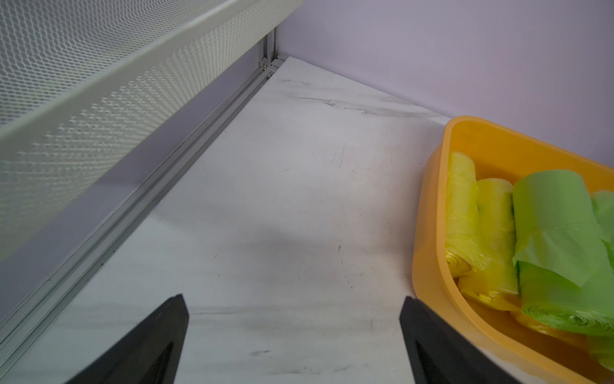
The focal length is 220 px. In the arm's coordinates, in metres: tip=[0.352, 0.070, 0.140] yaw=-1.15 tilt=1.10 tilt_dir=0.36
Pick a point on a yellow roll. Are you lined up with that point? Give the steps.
Yellow roll: at (489, 287)
Going straight down, the gripper lands at: (286, 334)
Offset right in the image ≈ 0.177 m
Offset up in the image ≈ 0.031 m
Image right, in the arm's axes = (cos(yaw), sin(yaw)) = (cos(-1.15), sin(-1.15)) = (0.408, -0.913)
Image up, in the arm's axes = (-sin(yaw), cos(yaw)) = (0.913, 0.408)
Move = offset right × image right + offset up × image up = 0.177 × (0.408, -0.913) + 0.031 × (0.913, 0.408) = (0.101, -0.149) m
New position = tip + move = (0.352, 0.070) + (0.101, -0.149) = (0.453, -0.079) m
Distance to move = √(0.101² + (-0.149)²) = 0.180 m
Lined up (within 0.02 m)? 0.180 ≥ 0.02, so no
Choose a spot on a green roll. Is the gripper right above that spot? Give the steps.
Green roll: at (555, 267)
Going straight down, the gripper lands at: (286, 334)
Offset right in the image ≈ 0.191 m
Offset up in the image ≈ 0.034 m
Image right, in the arm's axes = (cos(yaw), sin(yaw)) = (cos(-1.15), sin(-1.15)) = (0.408, -0.913)
Image up, in the arm's axes = (-sin(yaw), cos(yaw)) = (0.913, 0.408)
Move = offset right × image right + offset up × image up = 0.191 × (0.408, -0.913) + 0.034 × (0.913, 0.408) = (0.109, -0.161) m
New position = tip + move = (0.352, 0.070) + (0.109, -0.161) = (0.461, -0.091) m
Distance to move = √(0.109² + (-0.161)²) = 0.194 m
Lined up (within 0.02 m)? 0.194 ≥ 0.02, so no
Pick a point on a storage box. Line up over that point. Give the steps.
Storage box: at (508, 155)
Going straight down, the gripper lands at: (286, 334)
Offset right in the image ≈ 0.283 m
Offset up in the image ≈ 0.186 m
Image right, in the arm's axes = (cos(yaw), sin(yaw)) = (cos(-1.15), sin(-1.15)) = (0.408, -0.913)
Image up, in the arm's axes = (-sin(yaw), cos(yaw)) = (0.913, 0.408)
Move = offset right × image right + offset up × image up = 0.283 × (0.408, -0.913) + 0.186 × (0.913, 0.408) = (0.285, -0.182) m
New position = tip + move = (0.352, 0.070) + (0.285, -0.182) = (0.637, -0.112) m
Distance to move = √(0.285² + (-0.182)²) = 0.338 m
Lined up to begin with (within 0.02 m)? 0.338 ≥ 0.02, so no
